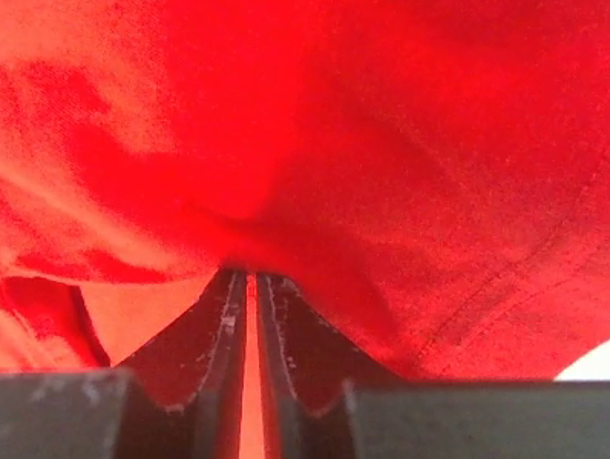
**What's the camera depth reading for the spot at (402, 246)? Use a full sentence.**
From where the picture was taken, the spot at (402, 246) is about 12 cm away.

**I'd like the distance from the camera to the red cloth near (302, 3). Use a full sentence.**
The camera depth at the red cloth near (302, 3) is 10 cm.

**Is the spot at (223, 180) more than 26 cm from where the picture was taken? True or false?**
False

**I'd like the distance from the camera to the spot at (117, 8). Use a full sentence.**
Seen from the camera, the spot at (117, 8) lies at a depth of 11 cm.

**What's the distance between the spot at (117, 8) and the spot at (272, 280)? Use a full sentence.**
Measured in 3D, the distance from the spot at (117, 8) to the spot at (272, 280) is 6 cm.

